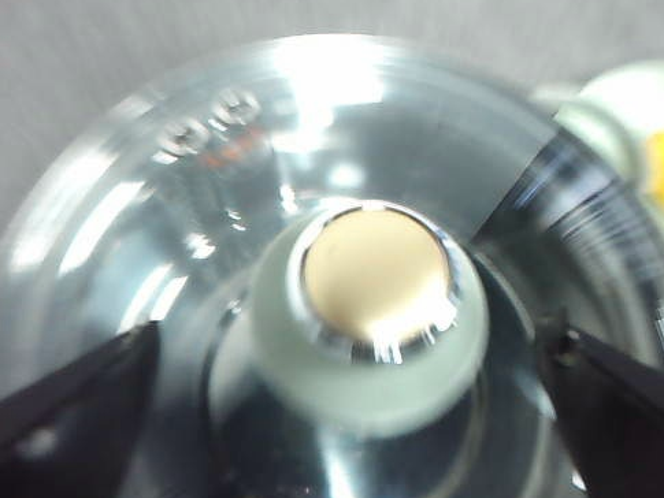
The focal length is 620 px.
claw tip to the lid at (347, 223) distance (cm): 4.4
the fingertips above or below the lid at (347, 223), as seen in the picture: below
